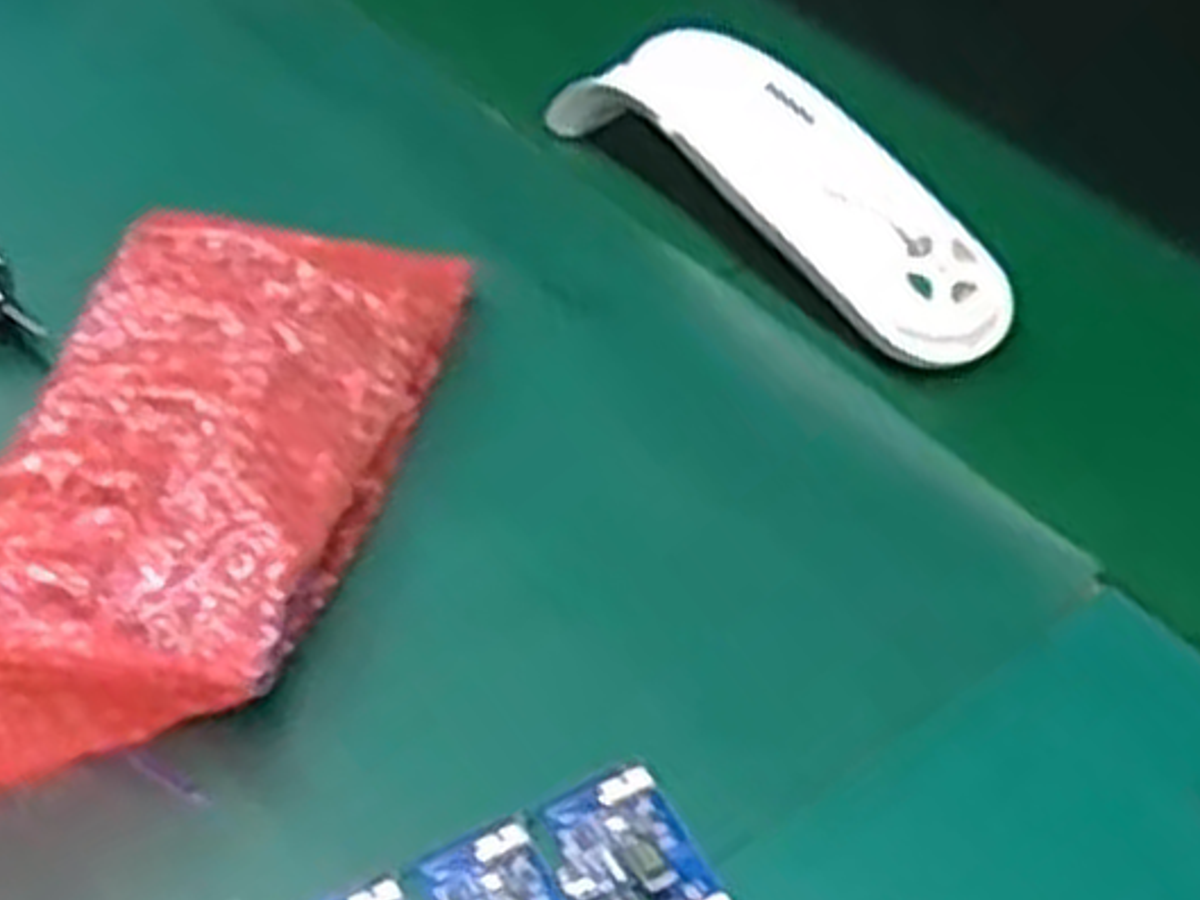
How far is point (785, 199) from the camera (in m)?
0.612
